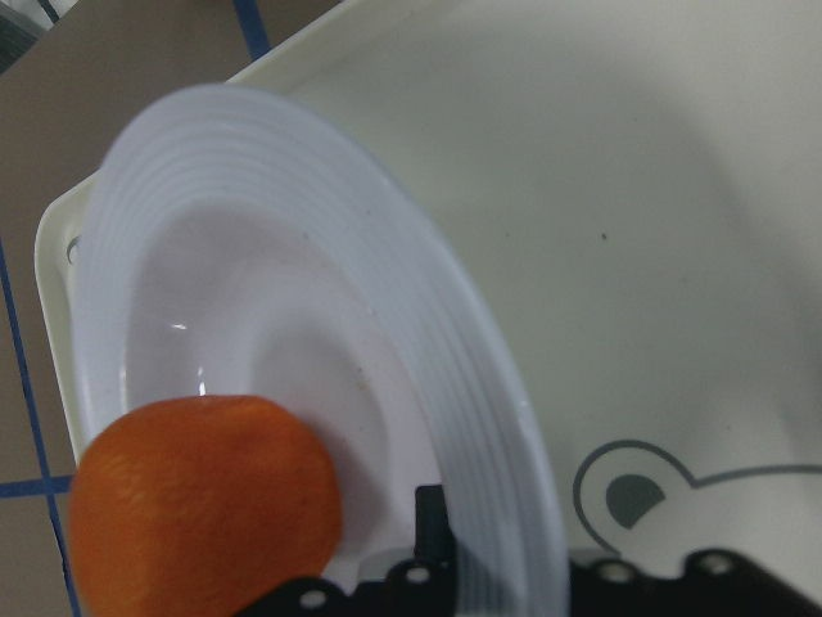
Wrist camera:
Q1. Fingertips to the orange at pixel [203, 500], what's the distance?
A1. 2.6 inches

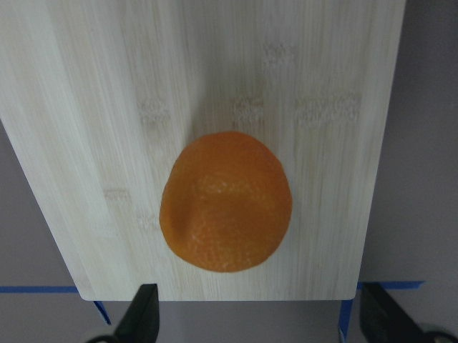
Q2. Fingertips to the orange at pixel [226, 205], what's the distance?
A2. 1.8 inches

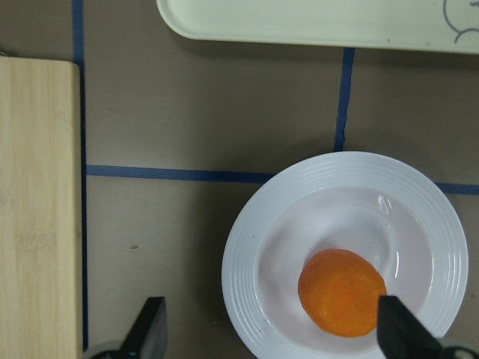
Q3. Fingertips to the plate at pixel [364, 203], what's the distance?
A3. 7.5 inches

